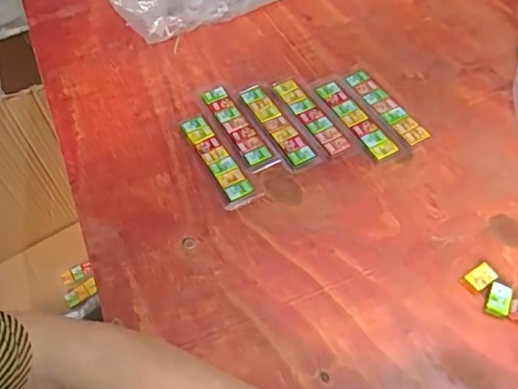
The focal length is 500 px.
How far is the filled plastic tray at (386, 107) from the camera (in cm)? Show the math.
Opposite edges: (350, 72), (421, 141)
True size: about 10.7 cm
Apparent size = sqrt((421 - 350)^2 + (141 - 72)^2) = 99 px
Depth = focal length * true size / apparent size = 500 * 10.7 / 99 = 54.0 cm
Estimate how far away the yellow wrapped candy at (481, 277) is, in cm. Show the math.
Opposite edges: (466, 288), (492, 267)
True size: about 2.8 cm
Apparent size = sqrt((492 - 466)^2 + (288 - 267)^2) = 33 px
Depth = focal length * true size / apparent size = 500 * 2.8 / 33 = 42.4 cm
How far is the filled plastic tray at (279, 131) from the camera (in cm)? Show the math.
Opposite edges: (251, 85), (307, 165)
True size: about 10.3 cm
Apparent size = sqrt((307 - 251)^2 + (165 - 85)^2) = 98 px
Depth = focal length * true size / apparent size = 500 * 10.3 / 98 = 52.6 cm
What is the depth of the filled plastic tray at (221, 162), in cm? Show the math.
Opposite edges: (196, 116), (246, 204)
True size: about 10.3 cm
Apparent size = sqrt((246 - 196)^2 + (204 - 116)^2) = 101 px
Depth = focal length * true size / apparent size = 500 * 10.3 / 101 = 51.0 cm
